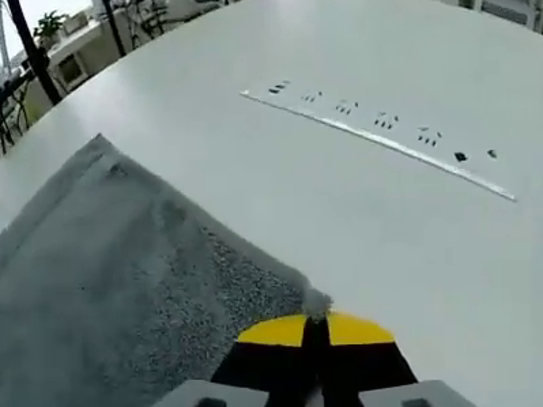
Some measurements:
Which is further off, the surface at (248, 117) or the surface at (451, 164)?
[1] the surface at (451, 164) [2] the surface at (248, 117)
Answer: 2
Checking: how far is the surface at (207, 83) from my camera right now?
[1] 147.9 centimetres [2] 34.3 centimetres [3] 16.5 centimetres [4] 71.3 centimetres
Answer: 2
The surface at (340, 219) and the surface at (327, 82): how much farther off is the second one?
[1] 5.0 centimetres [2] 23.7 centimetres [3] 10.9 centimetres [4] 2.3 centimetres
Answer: 3
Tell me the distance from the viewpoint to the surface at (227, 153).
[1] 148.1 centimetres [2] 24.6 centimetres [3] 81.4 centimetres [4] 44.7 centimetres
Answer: 2
